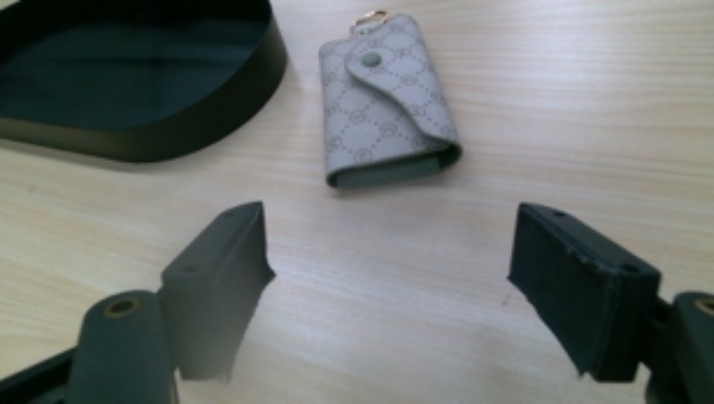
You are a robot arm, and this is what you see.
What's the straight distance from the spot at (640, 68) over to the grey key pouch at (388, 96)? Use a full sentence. Going straight from the spot at (640, 68) to the grey key pouch at (388, 96) covers 0.138 m.
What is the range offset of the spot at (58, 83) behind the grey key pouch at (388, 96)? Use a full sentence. The offset in depth of the spot at (58, 83) relative to the grey key pouch at (388, 96) is 0.109 m.
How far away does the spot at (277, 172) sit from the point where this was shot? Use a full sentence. The camera depth at the spot at (277, 172) is 0.199 m.
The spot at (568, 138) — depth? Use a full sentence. The photo places the spot at (568, 138) at a depth of 0.178 m.
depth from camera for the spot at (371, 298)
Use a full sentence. The spot at (371, 298) lies at roughly 0.152 m from the camera.
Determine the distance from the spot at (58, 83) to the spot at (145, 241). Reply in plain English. Straight-line distance, the spot at (58, 83) to the spot at (145, 241): 0.200 m.
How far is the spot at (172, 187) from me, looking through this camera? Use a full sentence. The camera depth at the spot at (172, 187) is 0.206 m.
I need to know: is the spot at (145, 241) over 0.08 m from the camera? Yes
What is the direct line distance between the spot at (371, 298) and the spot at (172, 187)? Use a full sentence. distance from the spot at (371, 298) to the spot at (172, 187) is roughly 0.132 m
